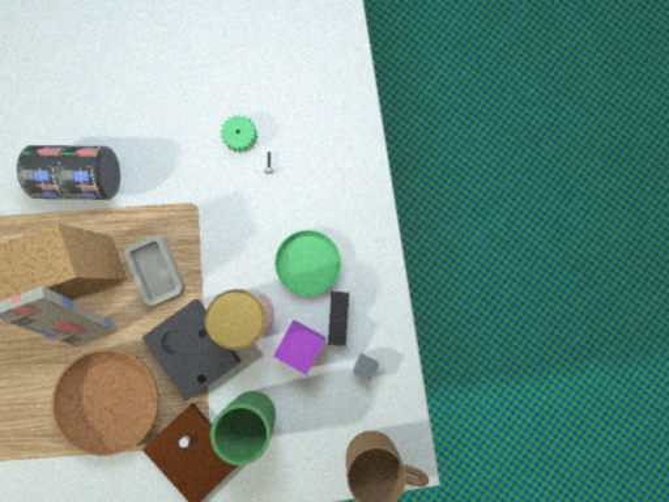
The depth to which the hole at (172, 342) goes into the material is 0.2 inches.
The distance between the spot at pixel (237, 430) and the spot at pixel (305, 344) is 6.5 inches.
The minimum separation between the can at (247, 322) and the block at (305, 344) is 0.9 inches.
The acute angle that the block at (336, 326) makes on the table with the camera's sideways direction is 86 deg.
